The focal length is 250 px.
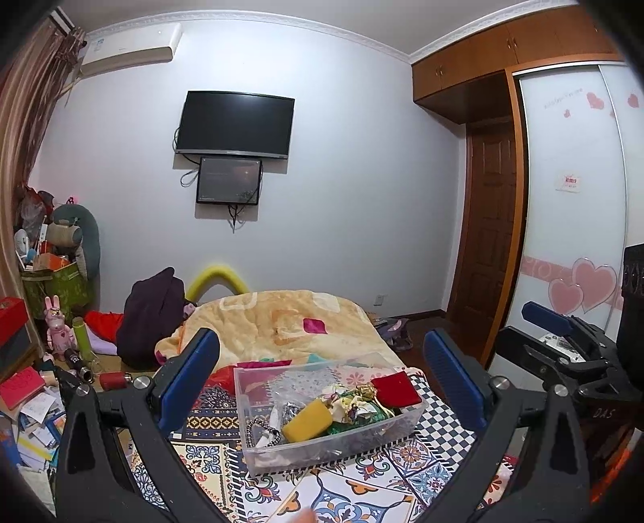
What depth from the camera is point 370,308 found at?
6.743ft

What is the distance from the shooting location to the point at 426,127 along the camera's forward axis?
188.3 centimetres

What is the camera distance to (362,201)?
1.808m

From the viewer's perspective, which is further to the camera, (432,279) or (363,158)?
(432,279)

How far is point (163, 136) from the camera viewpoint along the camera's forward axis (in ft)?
3.983

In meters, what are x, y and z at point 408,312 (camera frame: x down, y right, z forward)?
(0.503, 0.826, 2.241)

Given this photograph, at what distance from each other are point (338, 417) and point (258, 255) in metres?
1.448

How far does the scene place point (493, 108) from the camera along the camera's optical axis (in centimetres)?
142.8

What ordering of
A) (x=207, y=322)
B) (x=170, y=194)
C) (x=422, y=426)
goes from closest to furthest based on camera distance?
(x=422, y=426)
(x=207, y=322)
(x=170, y=194)

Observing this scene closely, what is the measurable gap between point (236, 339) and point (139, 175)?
4.244ft

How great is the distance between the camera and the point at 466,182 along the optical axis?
207.3cm

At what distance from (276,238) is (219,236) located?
15.29 inches

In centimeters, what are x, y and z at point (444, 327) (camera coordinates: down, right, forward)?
(66.1, 119.4, 214.5)

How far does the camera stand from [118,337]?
61.9 cm

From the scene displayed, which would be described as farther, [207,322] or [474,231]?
[474,231]

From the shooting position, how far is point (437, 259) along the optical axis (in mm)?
2226

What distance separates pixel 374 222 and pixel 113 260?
1962 mm

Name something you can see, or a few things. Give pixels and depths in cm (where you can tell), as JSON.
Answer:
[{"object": "yellow blanket", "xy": [290, 322], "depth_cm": 86.1}, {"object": "wardrobe", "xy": [572, 201]}, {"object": "yellow sponge", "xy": [308, 421], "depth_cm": 25.2}, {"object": "crumpled floral cloth", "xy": [346, 402], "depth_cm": 27.9}, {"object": "dark garment", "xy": [151, 314], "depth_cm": 71.7}, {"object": "red velvet pouch", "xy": [397, 388], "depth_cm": 32.3}]
